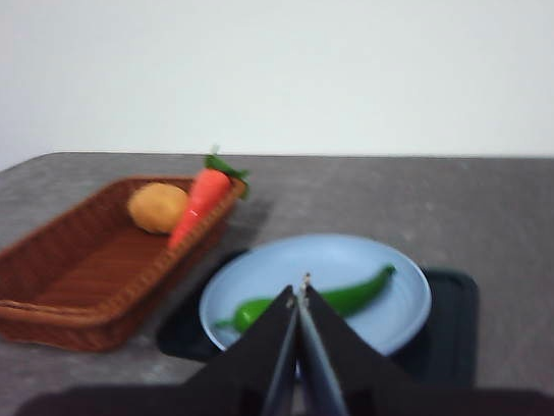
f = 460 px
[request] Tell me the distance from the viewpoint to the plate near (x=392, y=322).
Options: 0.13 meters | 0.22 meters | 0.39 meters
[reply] 0.39 meters
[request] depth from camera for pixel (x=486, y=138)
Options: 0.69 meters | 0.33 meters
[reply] 0.69 meters
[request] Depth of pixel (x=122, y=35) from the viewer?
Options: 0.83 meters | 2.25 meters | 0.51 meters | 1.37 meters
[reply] 0.83 meters
